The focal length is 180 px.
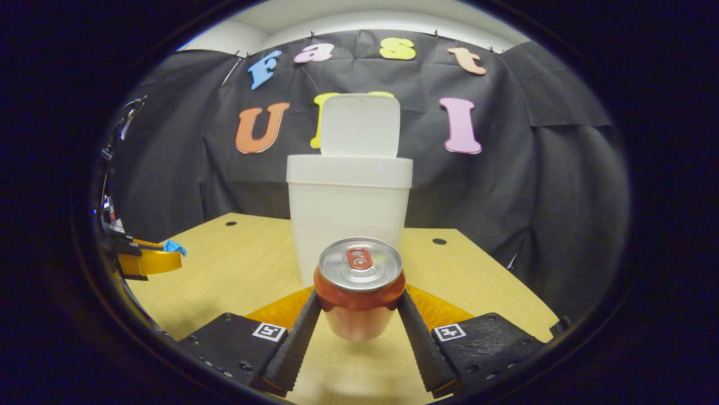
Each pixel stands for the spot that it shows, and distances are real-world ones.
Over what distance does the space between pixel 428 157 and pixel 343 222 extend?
1.806ft

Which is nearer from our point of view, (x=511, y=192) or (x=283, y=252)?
(x=283, y=252)

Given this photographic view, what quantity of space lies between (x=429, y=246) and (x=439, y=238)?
9.9 centimetres

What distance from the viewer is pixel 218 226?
625 millimetres

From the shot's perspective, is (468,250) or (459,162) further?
(459,162)

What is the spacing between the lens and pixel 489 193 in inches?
25.97

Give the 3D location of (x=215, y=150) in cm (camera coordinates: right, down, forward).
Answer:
(-84.9, -38.1, 73.2)

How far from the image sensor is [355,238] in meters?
0.134

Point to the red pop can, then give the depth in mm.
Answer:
(359, 284), 101 mm

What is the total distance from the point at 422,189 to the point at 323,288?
0.669 meters

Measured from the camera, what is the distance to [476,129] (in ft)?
1.892

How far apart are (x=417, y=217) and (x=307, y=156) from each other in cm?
60.8

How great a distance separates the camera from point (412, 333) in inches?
3.12

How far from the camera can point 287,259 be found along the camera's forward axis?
456mm

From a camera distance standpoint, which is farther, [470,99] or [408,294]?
[470,99]

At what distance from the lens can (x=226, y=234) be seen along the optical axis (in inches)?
22.04

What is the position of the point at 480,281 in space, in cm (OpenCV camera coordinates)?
(30.8, 21.5, 35.4)

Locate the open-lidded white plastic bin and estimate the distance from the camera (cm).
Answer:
[348,214], 27.1 cm

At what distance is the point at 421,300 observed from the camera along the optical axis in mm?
107
